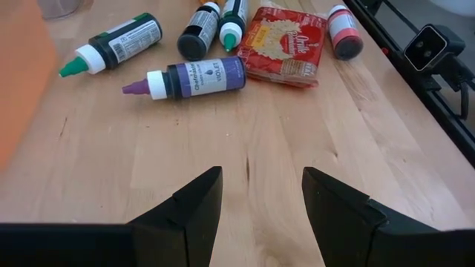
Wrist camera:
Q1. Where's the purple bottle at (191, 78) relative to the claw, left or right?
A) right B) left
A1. B

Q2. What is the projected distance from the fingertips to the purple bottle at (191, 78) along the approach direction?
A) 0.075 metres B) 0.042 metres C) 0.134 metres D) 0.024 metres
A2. C

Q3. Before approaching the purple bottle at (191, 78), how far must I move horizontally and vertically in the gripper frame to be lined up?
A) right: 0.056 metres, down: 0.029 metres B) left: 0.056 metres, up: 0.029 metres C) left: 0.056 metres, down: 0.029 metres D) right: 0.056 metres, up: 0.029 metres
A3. B

